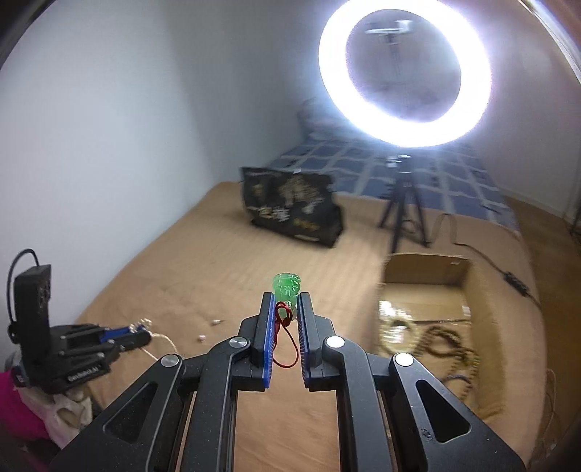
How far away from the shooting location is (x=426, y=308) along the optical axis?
291mm

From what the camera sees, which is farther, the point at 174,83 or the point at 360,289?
the point at 174,83

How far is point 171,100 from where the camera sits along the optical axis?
509 mm

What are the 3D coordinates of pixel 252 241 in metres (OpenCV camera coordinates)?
(-0.075, 0.001, 0.505)

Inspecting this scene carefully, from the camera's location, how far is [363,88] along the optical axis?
0.904 feet

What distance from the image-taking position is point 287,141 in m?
1.07

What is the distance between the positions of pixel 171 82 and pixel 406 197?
0.70 meters

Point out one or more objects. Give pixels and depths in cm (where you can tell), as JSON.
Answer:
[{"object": "cable", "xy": [508, 276]}, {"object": "box", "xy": [479, 291]}, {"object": "green jade pendant", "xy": [286, 286], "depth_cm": 14.4}, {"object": "red cord", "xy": [283, 338]}]

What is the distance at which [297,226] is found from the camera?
46.8 cm

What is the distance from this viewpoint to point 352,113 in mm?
314

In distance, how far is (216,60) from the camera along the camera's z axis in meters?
0.57

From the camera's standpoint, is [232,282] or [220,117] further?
[220,117]

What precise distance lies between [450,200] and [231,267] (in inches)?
25.07

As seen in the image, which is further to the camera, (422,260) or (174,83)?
(174,83)

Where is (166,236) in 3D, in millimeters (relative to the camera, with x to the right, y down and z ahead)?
(-344, -14, 583)

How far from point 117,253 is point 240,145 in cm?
59.6

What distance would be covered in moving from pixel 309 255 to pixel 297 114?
978 millimetres

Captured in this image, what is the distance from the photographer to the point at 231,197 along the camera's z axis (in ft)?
2.28
